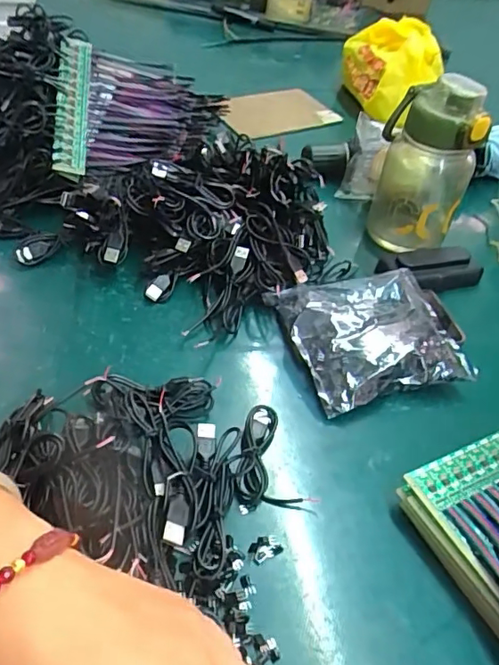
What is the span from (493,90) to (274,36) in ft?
1.327

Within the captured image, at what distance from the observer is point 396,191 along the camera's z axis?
626mm

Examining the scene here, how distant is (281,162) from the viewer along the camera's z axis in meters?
0.526

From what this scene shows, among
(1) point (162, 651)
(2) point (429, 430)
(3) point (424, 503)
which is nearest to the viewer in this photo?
(1) point (162, 651)

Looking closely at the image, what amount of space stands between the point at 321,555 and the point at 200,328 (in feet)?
0.717

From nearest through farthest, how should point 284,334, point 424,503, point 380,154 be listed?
point 424,503 < point 284,334 < point 380,154

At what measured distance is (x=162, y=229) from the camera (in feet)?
1.755

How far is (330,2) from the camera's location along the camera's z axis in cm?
103.3

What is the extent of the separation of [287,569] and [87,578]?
0.167m

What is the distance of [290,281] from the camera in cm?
52.0

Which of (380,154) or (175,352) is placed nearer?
(175,352)

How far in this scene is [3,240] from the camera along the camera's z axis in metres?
0.535

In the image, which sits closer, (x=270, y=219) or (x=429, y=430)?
(x=429, y=430)

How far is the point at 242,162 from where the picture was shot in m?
0.550

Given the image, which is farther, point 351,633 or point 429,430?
point 429,430

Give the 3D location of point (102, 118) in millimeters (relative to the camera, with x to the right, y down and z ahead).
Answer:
(-163, -236, 595)

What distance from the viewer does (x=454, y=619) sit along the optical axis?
33.3 centimetres

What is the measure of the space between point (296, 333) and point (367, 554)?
18.5cm

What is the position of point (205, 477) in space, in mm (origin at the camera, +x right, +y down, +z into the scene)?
(-30, 97, 355)

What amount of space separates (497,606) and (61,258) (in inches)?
17.95

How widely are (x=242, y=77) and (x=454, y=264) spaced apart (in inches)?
29.24

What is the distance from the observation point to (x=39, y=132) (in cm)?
55.3

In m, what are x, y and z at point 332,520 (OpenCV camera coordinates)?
(0.058, 0.131, 0.373)
